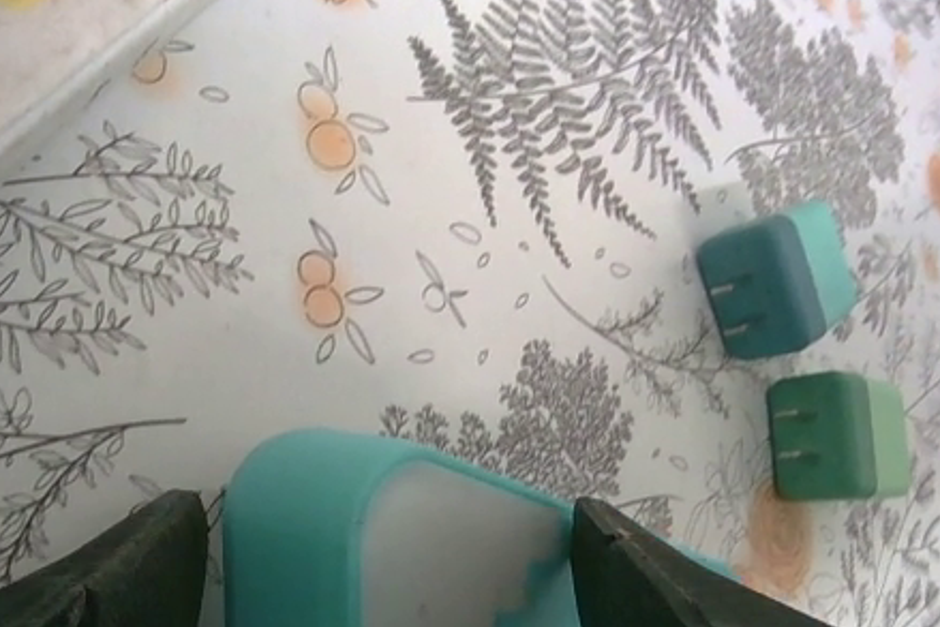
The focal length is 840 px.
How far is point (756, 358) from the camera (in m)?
0.263
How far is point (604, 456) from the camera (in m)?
0.227
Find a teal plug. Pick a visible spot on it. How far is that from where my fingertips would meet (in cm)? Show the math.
Where the fingertips would meet: at (380, 512), depth ≈ 14.9 cm
Teal plug: at (778, 277), depth ≈ 25.0 cm
Forward = object depth − fingertip depth = 25.0 − 14.9 = 10.1 cm
Right of the fingertips ≈ 12.0 cm
Down from the fingertips ≈ -5.7 cm
Straight-line distance = √(forward² + right² + down²) = √(10.1² + 12.0² + (-5.7)²) = 16.7 cm
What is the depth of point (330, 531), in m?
0.120
